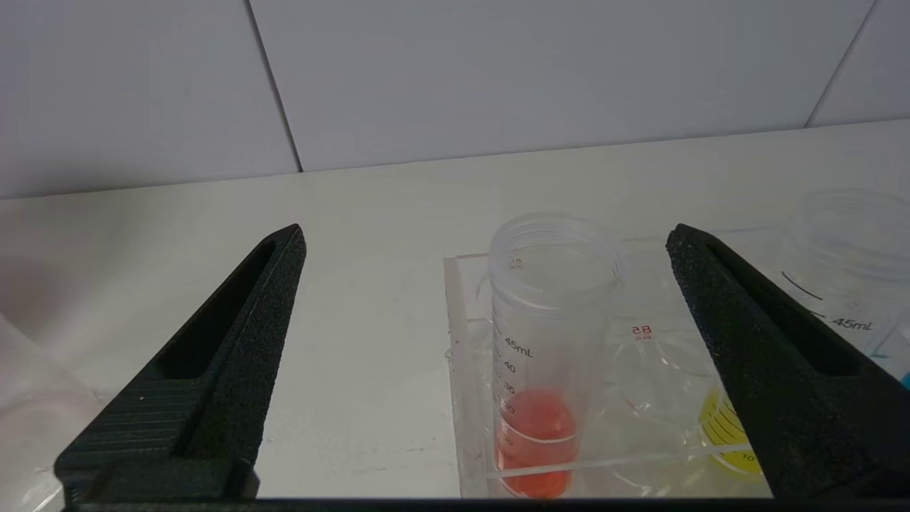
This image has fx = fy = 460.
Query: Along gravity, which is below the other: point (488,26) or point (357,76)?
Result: Point (357,76)
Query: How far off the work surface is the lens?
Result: About 20.3 cm
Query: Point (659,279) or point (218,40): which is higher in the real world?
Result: Point (218,40)
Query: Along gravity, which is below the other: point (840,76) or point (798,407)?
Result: Point (840,76)
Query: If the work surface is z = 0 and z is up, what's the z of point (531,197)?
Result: About 0.0 cm
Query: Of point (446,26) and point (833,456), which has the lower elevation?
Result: Point (446,26)
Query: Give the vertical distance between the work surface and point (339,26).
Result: About 10.1 cm
